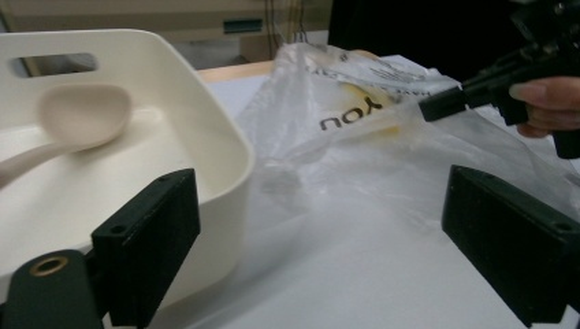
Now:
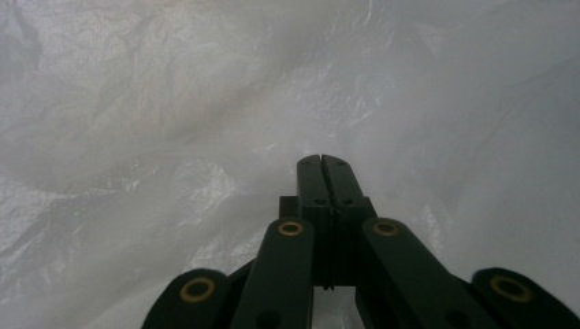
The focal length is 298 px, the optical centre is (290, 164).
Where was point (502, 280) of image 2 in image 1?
on the gripper
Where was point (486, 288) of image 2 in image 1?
on the gripper
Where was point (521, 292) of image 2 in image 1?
on the gripper
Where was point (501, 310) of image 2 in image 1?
on the gripper
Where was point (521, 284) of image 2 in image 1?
on the gripper
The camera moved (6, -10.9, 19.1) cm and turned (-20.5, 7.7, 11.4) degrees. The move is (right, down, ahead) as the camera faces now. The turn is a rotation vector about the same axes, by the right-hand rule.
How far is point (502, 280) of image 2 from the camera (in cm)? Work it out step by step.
Same point in image 1: it moves with the camera, so can't triangulate
Estimated depth: about 6.0 cm
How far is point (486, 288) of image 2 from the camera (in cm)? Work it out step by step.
Same point in image 1: it moves with the camera, so can't triangulate
Estimated depth: about 5.8 cm
